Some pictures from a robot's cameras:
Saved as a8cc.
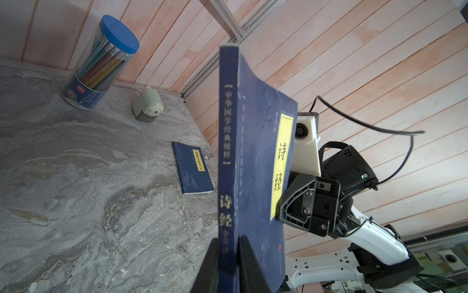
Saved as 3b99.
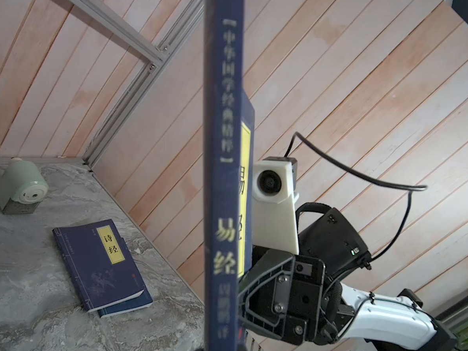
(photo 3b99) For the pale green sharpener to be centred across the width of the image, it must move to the right.
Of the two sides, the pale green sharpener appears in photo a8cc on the left.
